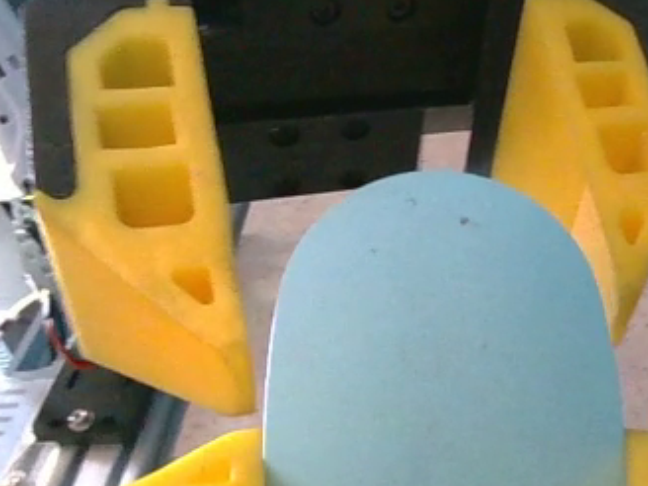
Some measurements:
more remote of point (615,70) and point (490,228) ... point (615,70)
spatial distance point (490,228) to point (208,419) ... 44.7 cm
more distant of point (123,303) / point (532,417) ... point (123,303)
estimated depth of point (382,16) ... 15.6 cm
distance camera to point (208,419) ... 51.6 cm
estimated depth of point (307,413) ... 8.5 cm
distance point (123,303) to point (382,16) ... 8.0 cm
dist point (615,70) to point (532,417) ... 7.4 cm
